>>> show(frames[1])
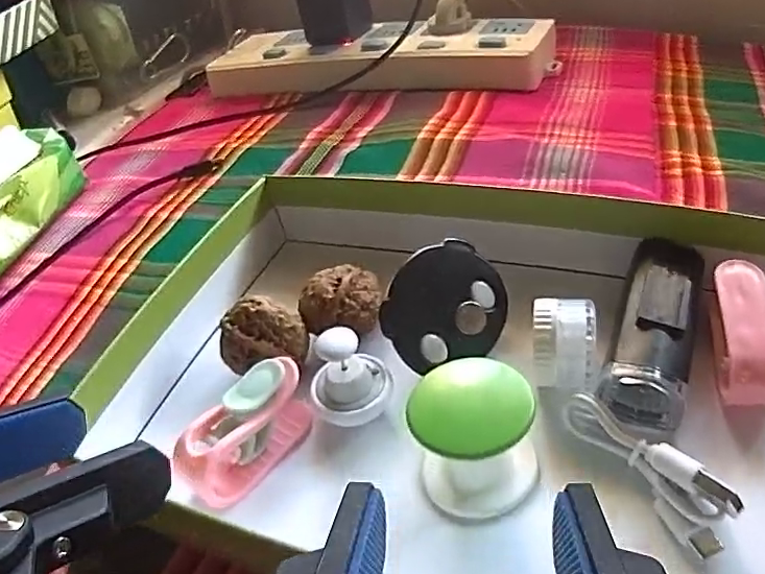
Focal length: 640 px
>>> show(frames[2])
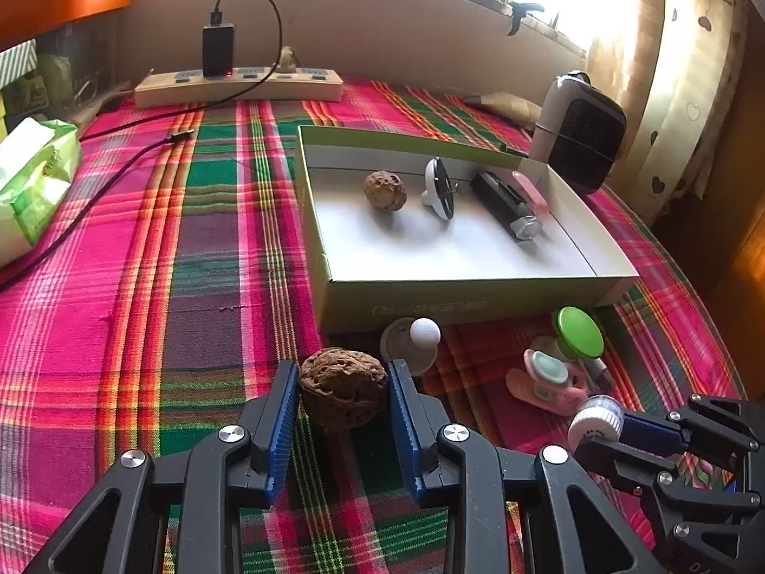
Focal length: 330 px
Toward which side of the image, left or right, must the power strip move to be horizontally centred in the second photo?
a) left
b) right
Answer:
b
